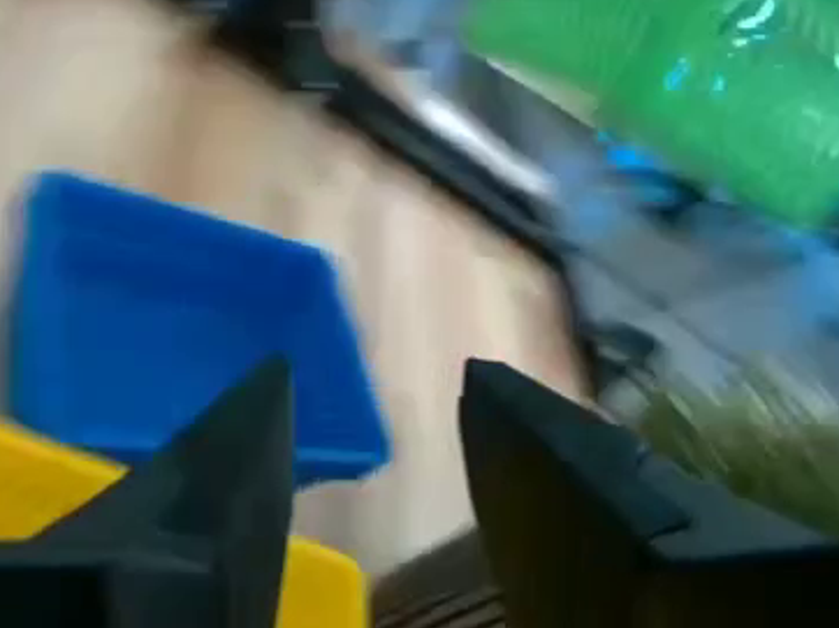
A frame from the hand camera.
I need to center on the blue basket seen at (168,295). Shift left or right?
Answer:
left
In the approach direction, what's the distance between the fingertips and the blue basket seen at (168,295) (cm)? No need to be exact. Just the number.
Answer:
25
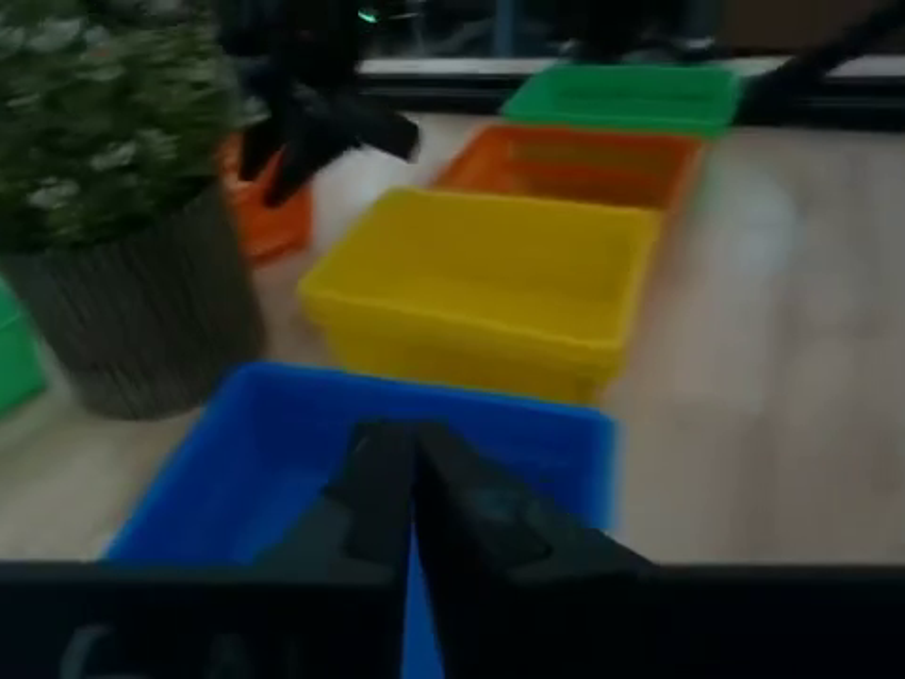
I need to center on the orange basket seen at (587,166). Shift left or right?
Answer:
right
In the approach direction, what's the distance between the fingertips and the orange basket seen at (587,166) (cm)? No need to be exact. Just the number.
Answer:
38
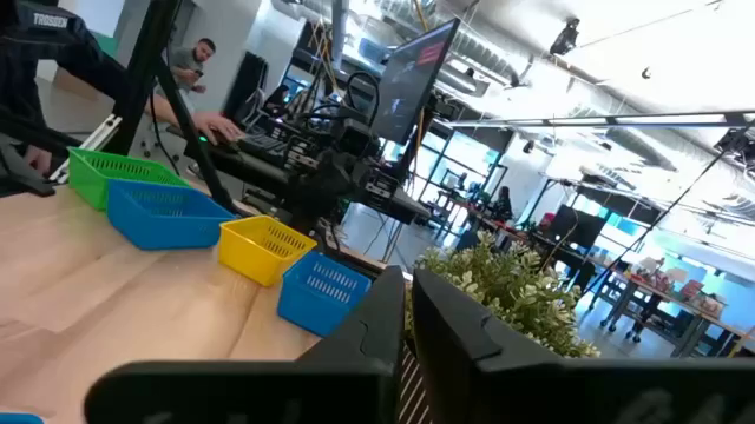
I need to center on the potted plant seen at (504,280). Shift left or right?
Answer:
right
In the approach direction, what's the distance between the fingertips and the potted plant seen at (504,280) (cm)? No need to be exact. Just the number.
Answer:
18
